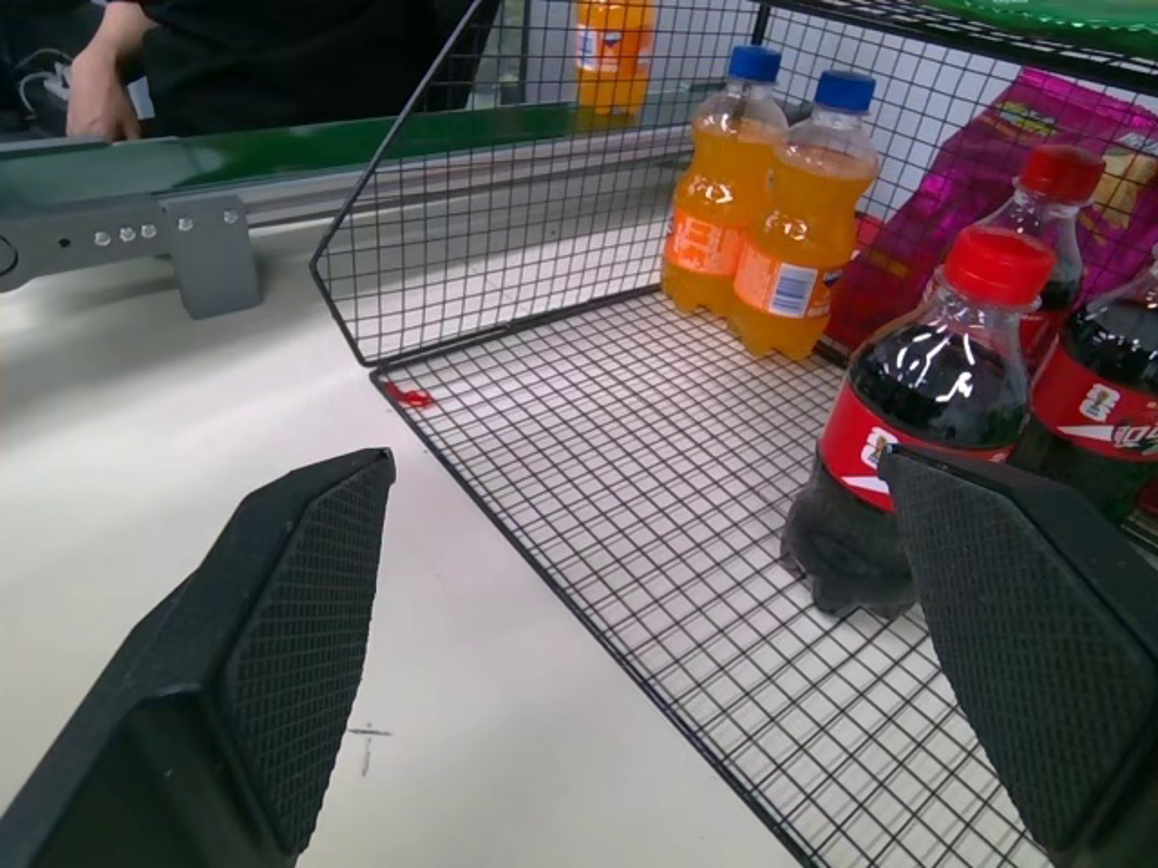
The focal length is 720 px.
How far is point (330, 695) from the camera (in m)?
0.077
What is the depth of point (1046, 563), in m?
0.069
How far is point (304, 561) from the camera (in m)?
0.072
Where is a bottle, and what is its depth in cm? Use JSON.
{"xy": [938, 378], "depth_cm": 24.2}
